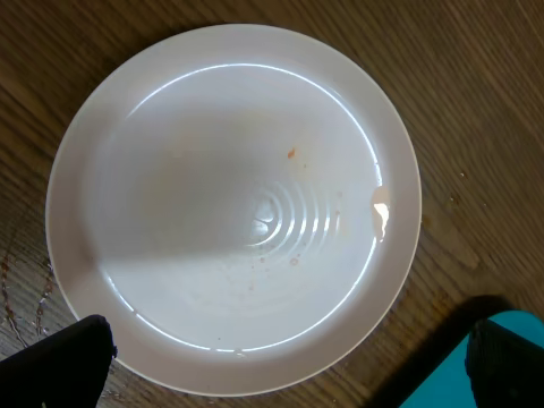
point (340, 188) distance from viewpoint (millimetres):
214
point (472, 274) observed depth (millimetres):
257
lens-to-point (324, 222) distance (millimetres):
216
